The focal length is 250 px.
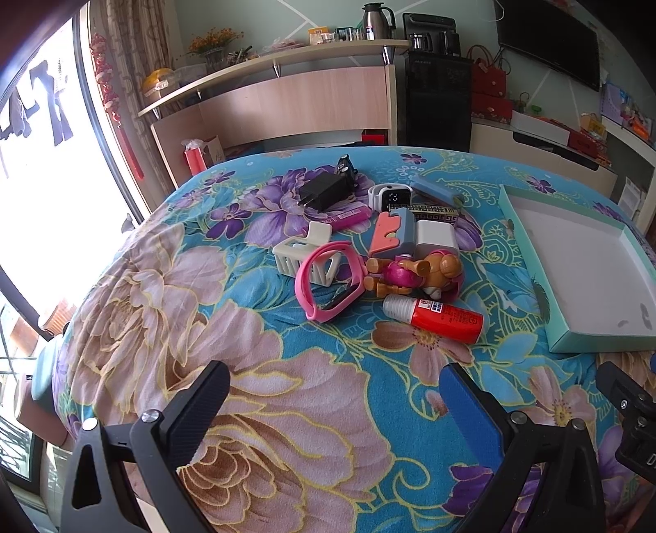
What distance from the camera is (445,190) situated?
25.7 centimetres

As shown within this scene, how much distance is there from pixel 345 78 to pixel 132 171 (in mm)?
1293

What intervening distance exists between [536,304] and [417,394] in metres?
0.147

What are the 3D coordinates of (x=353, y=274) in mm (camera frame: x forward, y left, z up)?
(203, -17, 12)

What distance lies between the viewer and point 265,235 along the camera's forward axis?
0.282 metres

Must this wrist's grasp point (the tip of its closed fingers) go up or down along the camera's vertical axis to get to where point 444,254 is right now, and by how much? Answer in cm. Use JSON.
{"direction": "up", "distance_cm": 6.1}

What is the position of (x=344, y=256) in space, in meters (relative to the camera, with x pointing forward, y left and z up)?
(0.238, -0.011, 0.031)

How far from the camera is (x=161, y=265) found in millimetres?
268

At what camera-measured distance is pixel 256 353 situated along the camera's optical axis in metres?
0.179

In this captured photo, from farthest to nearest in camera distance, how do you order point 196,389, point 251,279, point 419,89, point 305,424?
point 419,89 > point 251,279 > point 305,424 > point 196,389

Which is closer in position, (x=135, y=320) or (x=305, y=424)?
(x=305, y=424)

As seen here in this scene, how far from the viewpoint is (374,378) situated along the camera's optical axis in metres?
0.157

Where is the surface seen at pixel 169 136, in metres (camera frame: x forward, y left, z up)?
(1.019, 0.931, 0.872)

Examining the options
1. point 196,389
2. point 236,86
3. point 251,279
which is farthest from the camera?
point 236,86

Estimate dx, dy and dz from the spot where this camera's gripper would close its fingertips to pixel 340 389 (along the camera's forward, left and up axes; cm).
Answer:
(2.3, -0.6, -3.0)

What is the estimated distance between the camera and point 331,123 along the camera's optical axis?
125.2 centimetres

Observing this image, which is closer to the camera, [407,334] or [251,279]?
[407,334]

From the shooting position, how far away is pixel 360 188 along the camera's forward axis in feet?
1.093

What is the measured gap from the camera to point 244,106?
1.193 meters

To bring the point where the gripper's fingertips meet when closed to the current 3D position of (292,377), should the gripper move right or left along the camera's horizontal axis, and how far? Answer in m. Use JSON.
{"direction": "left", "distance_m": 0.028}

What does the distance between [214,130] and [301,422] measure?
5.999 ft

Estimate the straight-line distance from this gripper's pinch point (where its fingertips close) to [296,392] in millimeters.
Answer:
49

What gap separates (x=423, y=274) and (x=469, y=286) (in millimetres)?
61

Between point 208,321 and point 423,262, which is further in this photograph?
point 208,321

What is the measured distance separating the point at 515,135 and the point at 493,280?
4.598 ft

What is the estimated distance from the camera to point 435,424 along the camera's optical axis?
5.12 inches

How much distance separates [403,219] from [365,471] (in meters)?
0.211
